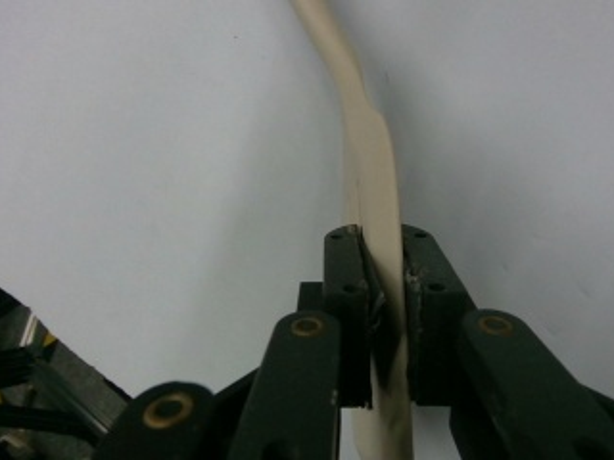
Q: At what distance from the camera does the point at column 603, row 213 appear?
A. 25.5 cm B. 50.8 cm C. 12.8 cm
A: C
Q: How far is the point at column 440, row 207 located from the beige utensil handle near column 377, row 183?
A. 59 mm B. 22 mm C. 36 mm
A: A
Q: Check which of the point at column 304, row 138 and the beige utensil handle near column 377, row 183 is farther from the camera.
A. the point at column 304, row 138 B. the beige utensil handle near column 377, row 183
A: A
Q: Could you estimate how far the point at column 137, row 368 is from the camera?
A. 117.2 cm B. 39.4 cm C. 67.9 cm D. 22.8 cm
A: D
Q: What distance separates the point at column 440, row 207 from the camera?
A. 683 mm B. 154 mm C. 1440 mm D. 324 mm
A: B
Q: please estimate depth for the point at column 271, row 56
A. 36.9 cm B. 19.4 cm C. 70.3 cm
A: B
